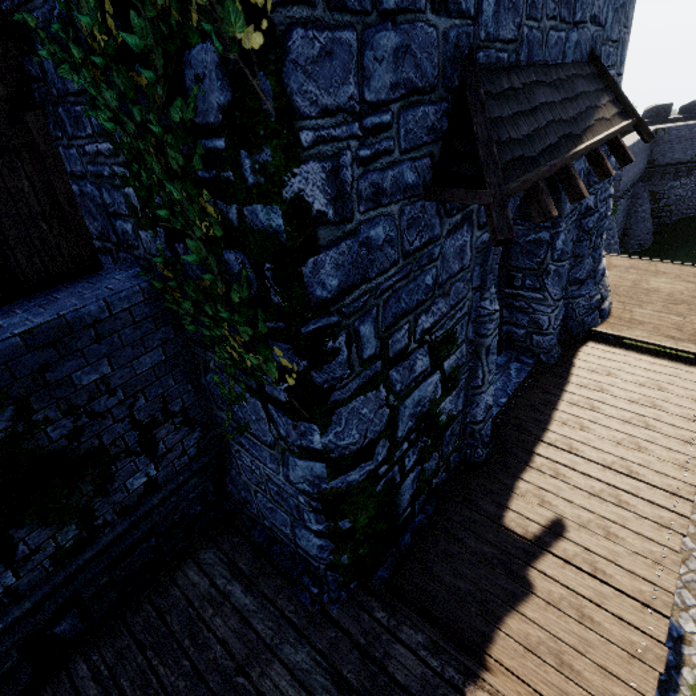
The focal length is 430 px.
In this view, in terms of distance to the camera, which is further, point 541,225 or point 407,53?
point 541,225

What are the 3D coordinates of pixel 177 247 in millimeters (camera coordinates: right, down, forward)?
(-1711, -1012, 4150)

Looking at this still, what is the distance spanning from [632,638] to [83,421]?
6.32 meters

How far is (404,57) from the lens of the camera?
3414 millimetres

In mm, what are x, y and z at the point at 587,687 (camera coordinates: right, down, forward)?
(2438, 3440, 4650)

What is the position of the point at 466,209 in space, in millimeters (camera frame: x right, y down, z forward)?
(1407, -1665, 4981)

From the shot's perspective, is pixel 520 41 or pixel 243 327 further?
pixel 520 41

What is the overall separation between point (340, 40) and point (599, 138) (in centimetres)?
471

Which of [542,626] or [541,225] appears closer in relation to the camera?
[542,626]

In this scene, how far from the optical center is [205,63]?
268cm

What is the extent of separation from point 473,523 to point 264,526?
118 inches

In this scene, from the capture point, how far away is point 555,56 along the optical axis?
573 centimetres

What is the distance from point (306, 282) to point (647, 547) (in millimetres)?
5745

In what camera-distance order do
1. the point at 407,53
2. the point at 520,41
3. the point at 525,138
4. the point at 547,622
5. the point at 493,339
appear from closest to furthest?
the point at 407,53 → the point at 525,138 → the point at 520,41 → the point at 547,622 → the point at 493,339

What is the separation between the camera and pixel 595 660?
15.9ft

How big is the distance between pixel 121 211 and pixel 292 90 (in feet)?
9.60

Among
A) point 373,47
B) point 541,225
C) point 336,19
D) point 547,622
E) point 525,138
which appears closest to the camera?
point 336,19

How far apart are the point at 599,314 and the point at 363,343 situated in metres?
8.45

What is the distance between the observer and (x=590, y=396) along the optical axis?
8299mm

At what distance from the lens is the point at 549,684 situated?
4.70m

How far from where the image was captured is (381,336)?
4350mm

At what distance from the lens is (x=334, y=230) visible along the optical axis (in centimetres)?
337

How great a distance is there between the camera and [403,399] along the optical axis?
200 inches
